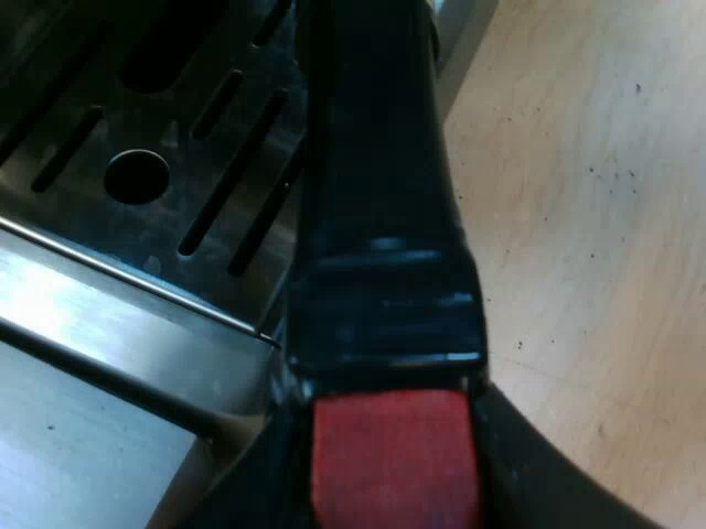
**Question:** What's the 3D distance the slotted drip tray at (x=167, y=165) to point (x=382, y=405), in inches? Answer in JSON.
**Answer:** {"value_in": 5.7}

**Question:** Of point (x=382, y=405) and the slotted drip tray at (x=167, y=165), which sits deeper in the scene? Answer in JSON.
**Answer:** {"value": "slotted drip tray at (x=167, y=165)"}

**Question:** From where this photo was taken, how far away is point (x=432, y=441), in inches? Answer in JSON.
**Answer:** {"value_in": 3.2}

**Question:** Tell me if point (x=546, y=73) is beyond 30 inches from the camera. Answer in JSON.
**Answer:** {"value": false}

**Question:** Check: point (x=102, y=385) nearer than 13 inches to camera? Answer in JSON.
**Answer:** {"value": true}

